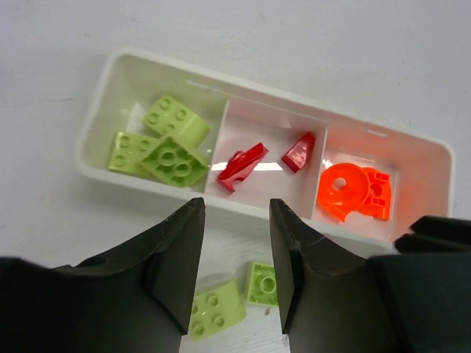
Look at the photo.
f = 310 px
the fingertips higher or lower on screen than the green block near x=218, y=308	Higher.
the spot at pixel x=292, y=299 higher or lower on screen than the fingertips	Lower.
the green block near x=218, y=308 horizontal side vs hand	Left.
